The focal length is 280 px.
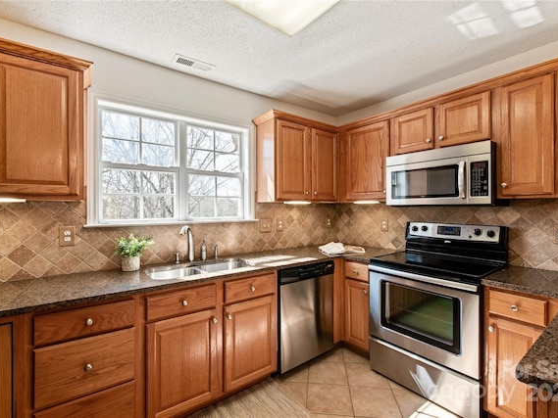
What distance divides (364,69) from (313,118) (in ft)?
3.69

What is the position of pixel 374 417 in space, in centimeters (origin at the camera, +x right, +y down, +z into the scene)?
(64, 140, 188)

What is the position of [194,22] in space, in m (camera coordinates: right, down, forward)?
(-0.53, -1.18, 1.80)

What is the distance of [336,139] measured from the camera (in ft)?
10.5

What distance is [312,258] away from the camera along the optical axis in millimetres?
2536

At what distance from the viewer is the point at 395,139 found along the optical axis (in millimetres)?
2629

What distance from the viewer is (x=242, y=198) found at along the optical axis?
9.69 feet

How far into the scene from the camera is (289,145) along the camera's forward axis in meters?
2.81

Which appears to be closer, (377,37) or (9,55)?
(9,55)

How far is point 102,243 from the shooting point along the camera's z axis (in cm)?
209

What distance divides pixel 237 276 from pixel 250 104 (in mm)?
1783

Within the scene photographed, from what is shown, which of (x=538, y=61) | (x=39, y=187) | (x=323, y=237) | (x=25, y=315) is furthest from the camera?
(x=323, y=237)

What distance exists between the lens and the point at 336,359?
8.57 feet

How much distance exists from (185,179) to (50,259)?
1115 mm

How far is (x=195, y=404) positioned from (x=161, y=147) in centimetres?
199

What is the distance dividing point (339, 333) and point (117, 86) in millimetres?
2855

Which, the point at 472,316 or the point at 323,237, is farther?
the point at 323,237

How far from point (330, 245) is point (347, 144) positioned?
1.13 metres

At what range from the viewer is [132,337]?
5.39 ft

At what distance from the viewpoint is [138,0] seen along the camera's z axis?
1.63 metres

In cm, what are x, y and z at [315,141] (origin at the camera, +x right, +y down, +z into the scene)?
(39, -71, 299)

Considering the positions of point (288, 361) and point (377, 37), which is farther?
point (288, 361)

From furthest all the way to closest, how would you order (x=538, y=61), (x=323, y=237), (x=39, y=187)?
(x=323, y=237) → (x=538, y=61) → (x=39, y=187)
